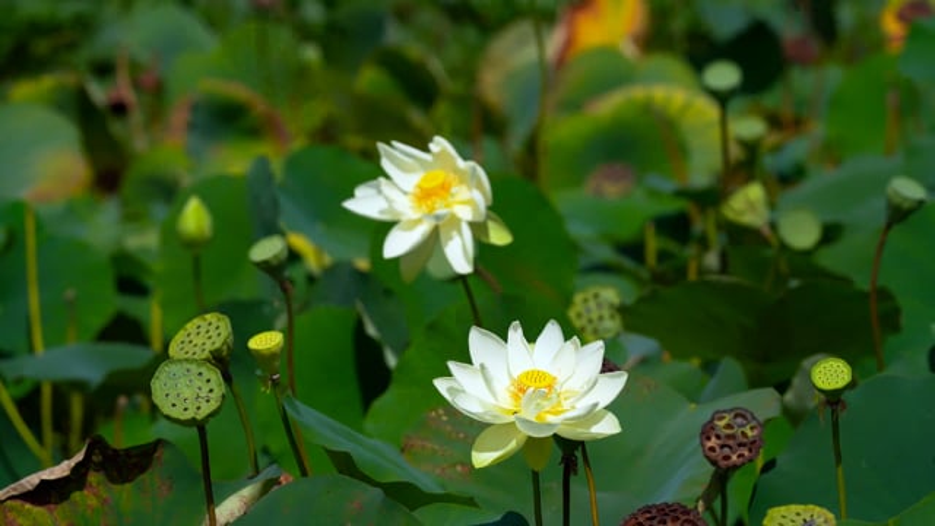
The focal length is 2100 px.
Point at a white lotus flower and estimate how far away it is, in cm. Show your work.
Pixel: (532, 390)
Edges: (439, 390), (623, 387)
Span in pixels = sqrt((623 - 439)**2 + (390 - 387)**2) = 184 px
Real span ~ 19.9 cm
Distance from the camera = focal length * real span / span in pixels = 2100 * 19.9 / 184 = 227.1 cm
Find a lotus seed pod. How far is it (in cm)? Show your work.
Pixel: (187, 390)
Edges: (151, 380), (222, 399)
Span in pixels = sqrt((222 - 151)**2 + (399 - 380)**2) = 73 px
Real span ~ 8.0 cm
Distance from the camera = focal length * real span / span in pixels = 2100 * 8.0 / 73 = 230.1 cm
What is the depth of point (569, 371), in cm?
229.8
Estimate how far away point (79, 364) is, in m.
3.31
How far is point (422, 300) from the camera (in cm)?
336.1
